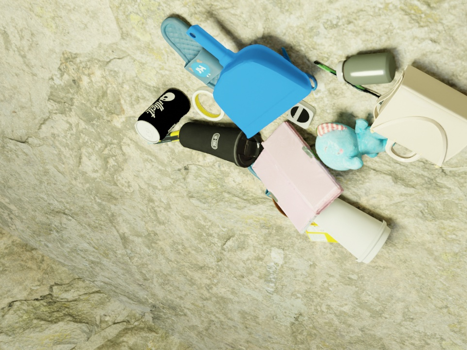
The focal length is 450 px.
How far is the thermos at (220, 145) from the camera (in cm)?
119.1
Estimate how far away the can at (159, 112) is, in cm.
116.2
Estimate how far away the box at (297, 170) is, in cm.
108.6
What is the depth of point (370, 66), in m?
0.855
